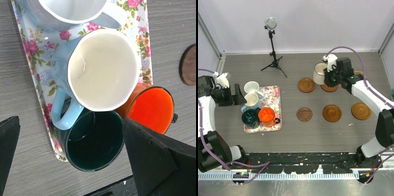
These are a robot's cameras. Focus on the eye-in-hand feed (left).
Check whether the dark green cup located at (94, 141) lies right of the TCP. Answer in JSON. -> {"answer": true}
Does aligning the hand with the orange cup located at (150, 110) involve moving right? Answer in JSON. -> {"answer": true}
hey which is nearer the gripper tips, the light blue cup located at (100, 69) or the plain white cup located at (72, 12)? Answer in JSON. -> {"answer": "light blue cup"}
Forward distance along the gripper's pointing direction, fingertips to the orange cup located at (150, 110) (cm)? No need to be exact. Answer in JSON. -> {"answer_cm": 9}
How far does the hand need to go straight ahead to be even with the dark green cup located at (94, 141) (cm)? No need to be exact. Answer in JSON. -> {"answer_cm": 5}
